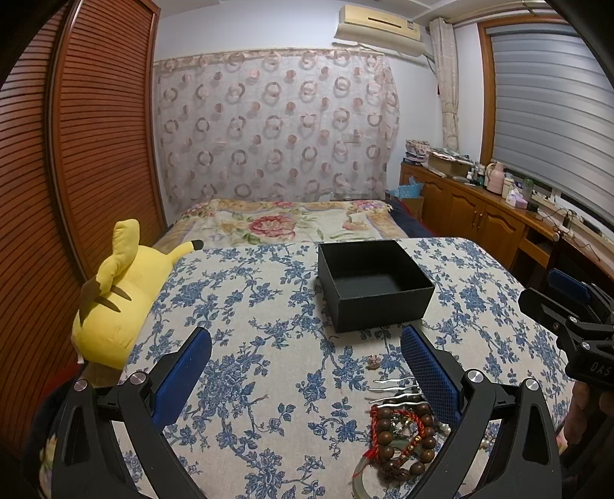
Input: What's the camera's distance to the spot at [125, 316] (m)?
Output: 0.409 metres
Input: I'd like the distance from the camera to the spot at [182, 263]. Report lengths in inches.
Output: 16.1 inches
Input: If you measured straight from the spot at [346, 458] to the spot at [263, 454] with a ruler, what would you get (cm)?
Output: 7.3 centimetres
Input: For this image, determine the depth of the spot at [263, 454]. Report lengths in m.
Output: 0.153 metres
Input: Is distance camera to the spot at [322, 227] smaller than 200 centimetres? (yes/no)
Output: Yes
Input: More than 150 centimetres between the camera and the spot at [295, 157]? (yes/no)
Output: Yes
